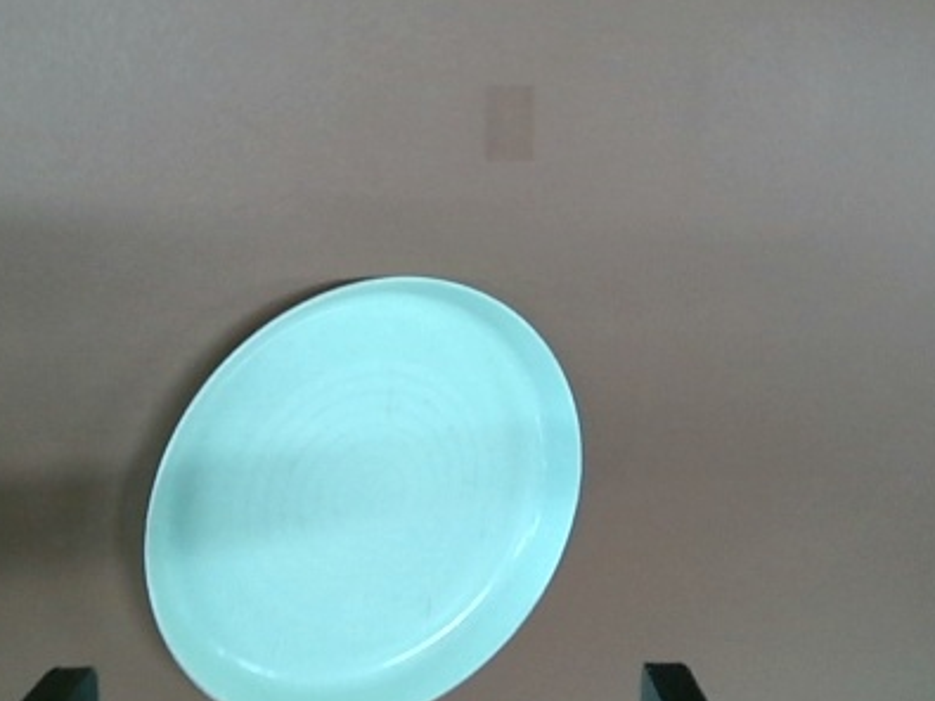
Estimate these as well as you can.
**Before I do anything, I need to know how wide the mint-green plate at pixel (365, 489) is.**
around 185 mm

